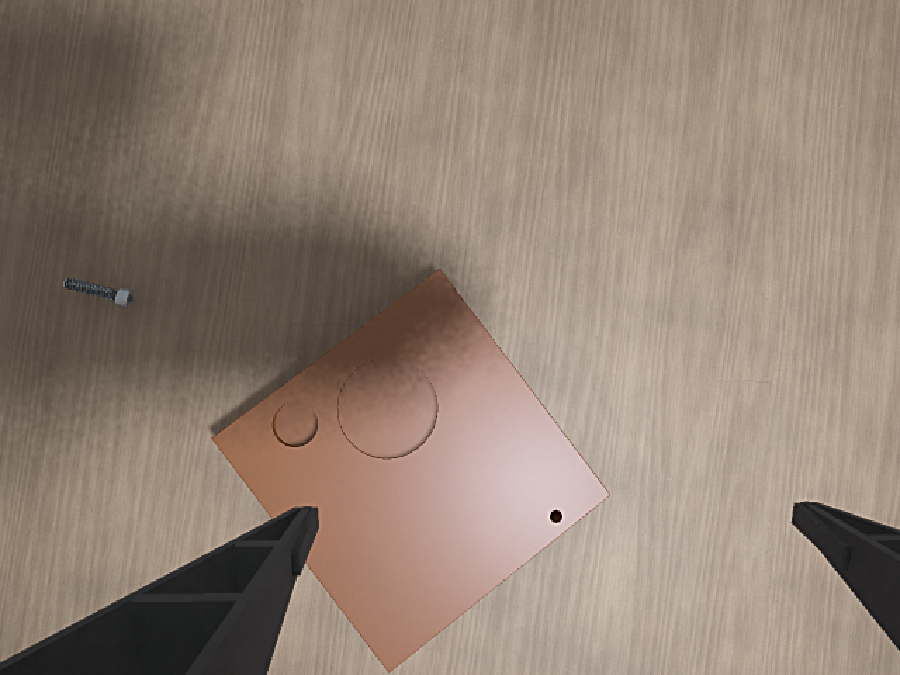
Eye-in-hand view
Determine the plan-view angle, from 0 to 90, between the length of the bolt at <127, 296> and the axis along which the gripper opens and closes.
15°.

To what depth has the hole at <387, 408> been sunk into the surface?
0.3cm.

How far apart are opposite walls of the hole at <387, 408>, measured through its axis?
5.0cm.

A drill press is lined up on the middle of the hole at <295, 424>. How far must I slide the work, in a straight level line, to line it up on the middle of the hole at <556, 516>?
13.7cm.

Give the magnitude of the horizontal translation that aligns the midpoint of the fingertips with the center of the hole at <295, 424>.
8.4cm.

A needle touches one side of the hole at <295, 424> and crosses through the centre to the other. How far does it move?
2.2cm.

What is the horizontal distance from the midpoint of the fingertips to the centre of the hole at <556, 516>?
6.4cm.

